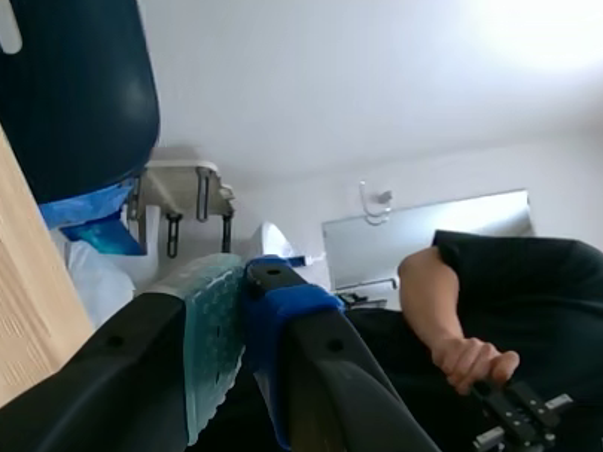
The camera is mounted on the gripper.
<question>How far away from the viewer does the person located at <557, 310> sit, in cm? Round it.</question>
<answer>approximately 87 centimeters</answer>
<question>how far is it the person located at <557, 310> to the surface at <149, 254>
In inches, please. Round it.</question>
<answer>approximately 77 inches</answer>
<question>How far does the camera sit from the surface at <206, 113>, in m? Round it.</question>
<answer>approximately 2.07 meters</answer>
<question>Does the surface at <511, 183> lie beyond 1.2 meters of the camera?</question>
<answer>yes</answer>
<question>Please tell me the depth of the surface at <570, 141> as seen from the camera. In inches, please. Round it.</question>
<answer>approximately 106 inches</answer>
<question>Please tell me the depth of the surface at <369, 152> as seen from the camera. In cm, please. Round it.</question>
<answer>approximately 259 centimeters</answer>
